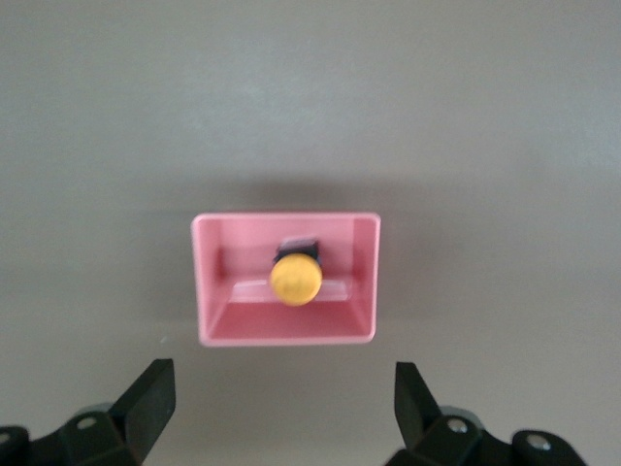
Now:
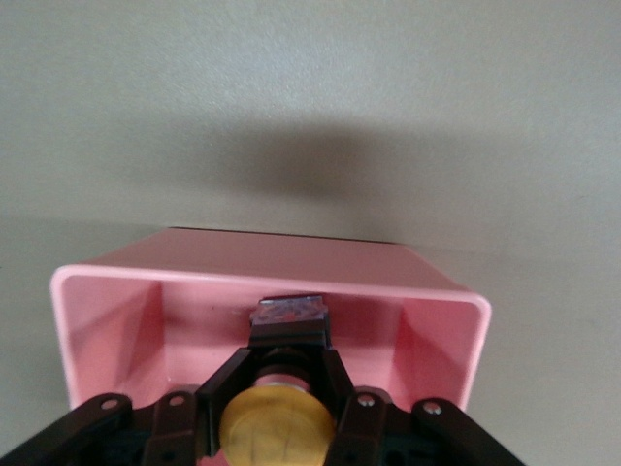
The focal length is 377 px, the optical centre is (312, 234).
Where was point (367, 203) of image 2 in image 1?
[328, 187]
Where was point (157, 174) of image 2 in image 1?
[218, 180]
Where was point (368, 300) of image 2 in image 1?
[335, 241]
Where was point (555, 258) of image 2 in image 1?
[434, 209]
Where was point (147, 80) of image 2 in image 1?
[212, 133]
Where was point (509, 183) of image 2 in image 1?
[402, 170]
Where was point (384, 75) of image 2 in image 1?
[330, 121]
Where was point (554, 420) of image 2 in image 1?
[453, 308]
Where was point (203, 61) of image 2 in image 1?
[239, 122]
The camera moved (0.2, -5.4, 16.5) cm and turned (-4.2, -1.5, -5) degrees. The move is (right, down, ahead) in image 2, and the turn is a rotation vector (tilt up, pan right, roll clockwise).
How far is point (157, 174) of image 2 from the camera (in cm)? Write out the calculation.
Match in image 1: (218, 180)
Lens distortion: small
With the camera's turn undone = (218, 180) rotated by (4.2, 1.5, 5) degrees = (233, 144)
Disparity in x = 233 - 157 = 76 px
Pixels from centre = 233 - 312 = -79 px
Depth = (focal length * move right - pixels from centre * move ahead) / disparity = (377 * 0.2 - (-79) * 16.5) / 76 = (75.4 - (-1303.5)) / 76 = 1378.9 / 76 = 18.1 cm
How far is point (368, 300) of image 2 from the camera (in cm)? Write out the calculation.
Match in image 1: (335, 241)
Lens distortion: small
With the camera's turn undone = (335, 241) rotated by (4.2, 1.5, 5) degrees = (345, 216)
Disparity in y = 216 - 300 = -84 px
Pixels from centre = 216 - 234 = -18 px
Depth = (focal length * move down - pixels from centre * move ahead) / disparity = (377 * (-5.4) - (-18) * 16.5) / (-84) = (-2035.8 - (-297)) / (-84) = -1738.8 / (-84) = 20.7 cm
